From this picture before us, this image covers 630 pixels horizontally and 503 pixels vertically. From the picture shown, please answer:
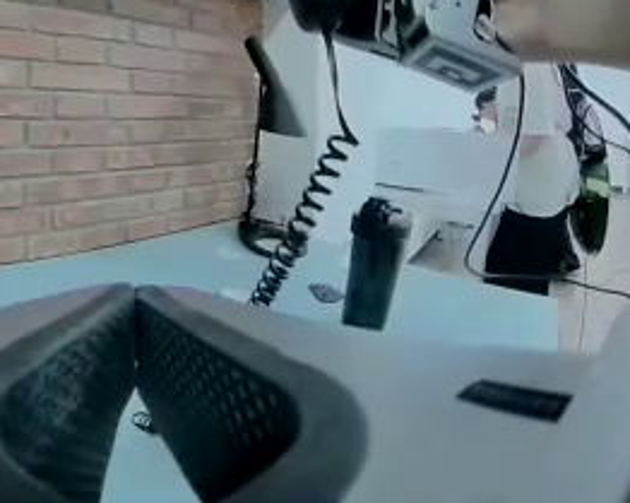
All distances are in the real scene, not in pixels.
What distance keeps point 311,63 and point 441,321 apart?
2.307 ft

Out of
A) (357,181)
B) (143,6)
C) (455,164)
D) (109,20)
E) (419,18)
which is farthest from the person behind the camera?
(455,164)

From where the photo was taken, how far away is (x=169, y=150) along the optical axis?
825 millimetres

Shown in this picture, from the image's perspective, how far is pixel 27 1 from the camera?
40.6 centimetres

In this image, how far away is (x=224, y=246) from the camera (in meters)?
0.91

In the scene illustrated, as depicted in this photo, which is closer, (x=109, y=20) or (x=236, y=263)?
(x=109, y=20)

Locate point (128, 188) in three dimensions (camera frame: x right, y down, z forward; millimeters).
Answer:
(-411, -124, 758)

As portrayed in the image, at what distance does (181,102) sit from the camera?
0.81m

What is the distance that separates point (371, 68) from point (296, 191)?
1.685 feet

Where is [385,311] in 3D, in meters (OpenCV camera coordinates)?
(0.114, 0.097, 0.664)

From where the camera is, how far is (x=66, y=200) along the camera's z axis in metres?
0.63

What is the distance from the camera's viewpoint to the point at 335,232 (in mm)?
1227

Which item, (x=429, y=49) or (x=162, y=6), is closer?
(x=429, y=49)

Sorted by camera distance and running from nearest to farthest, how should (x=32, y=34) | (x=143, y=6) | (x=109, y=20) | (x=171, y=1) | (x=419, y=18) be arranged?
1. (x=419, y=18)
2. (x=32, y=34)
3. (x=109, y=20)
4. (x=143, y=6)
5. (x=171, y=1)

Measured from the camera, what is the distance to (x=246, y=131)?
3.442 feet

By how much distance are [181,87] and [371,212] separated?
0.56 m

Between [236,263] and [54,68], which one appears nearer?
[54,68]

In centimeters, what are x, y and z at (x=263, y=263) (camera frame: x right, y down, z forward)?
(-11.2, 2.8, 85.7)

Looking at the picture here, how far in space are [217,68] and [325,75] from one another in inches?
12.17

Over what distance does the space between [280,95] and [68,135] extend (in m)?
0.50

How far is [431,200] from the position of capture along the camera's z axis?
165.7cm

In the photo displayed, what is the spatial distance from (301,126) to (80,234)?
56.9cm

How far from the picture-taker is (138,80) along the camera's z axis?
0.68 meters
